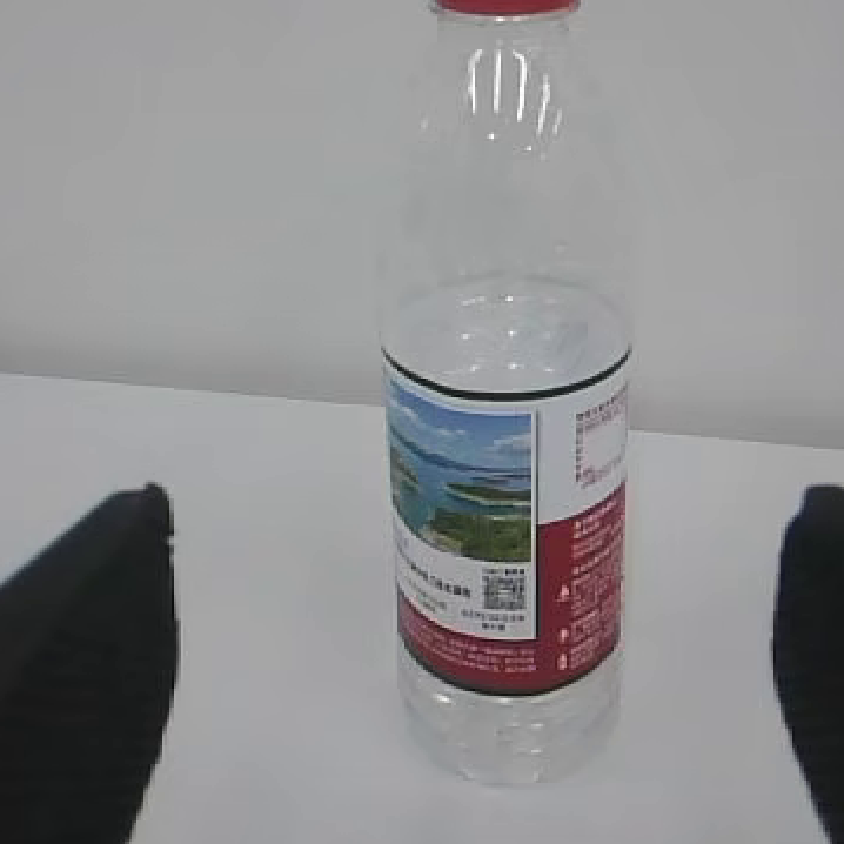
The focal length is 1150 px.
| L/R of the bottle located at (513, 405) w.r.t. gripper | right |
